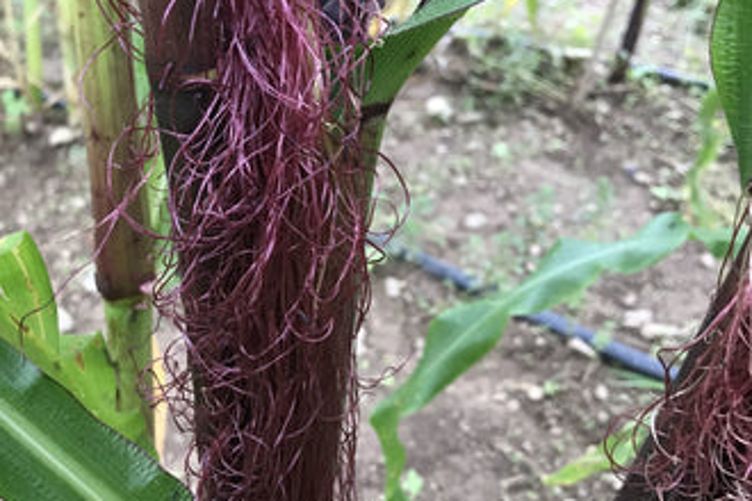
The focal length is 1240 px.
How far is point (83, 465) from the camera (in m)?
0.48
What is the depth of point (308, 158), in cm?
42.8
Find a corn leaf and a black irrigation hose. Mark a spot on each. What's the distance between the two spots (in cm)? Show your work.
Corn leaf: at (486, 333), depth ≈ 67.4 cm
Black irrigation hose: at (541, 317), depth ≈ 95.2 cm
Gap in the image plane ≈ 9.0 cm
Depth gap = 95.2 − 67.4 = 27.8 cm
Straight-line distance = √(gap in the image plane² + depth gap²) = √(9.0² + 27.8²) = 29.2 cm
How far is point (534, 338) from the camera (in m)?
0.95
